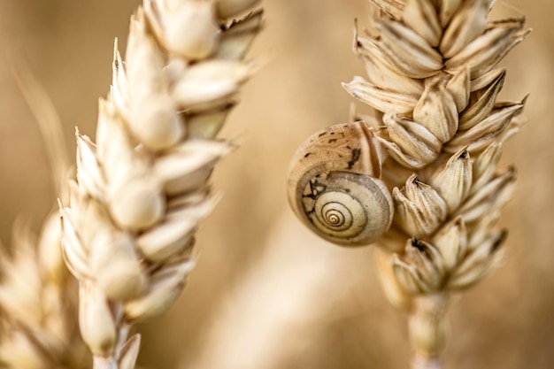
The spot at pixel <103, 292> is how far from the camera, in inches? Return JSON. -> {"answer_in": 3.7}
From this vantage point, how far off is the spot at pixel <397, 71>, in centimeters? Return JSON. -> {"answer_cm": 10.6}
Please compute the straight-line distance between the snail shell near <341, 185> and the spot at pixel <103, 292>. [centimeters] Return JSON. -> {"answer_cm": 2.9}
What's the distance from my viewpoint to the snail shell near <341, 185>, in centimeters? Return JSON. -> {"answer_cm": 11.0}
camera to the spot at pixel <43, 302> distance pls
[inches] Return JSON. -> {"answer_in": 4.8}
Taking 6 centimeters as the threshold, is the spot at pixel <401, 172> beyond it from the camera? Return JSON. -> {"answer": true}
